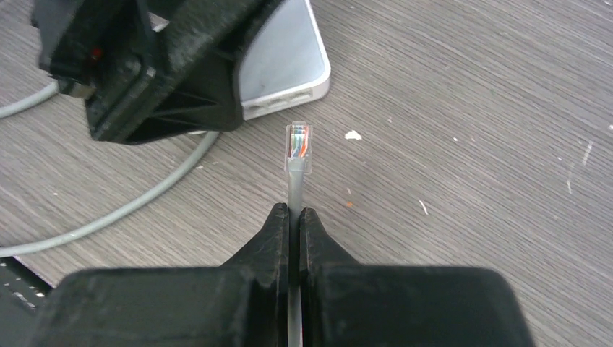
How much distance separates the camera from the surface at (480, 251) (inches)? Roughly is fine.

8in

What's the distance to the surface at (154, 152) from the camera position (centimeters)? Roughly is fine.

21cm

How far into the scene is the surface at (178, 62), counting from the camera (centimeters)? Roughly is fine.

10cm

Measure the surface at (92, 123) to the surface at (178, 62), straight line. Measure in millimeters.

51mm

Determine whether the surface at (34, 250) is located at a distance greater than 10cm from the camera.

yep

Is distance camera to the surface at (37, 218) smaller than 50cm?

yep

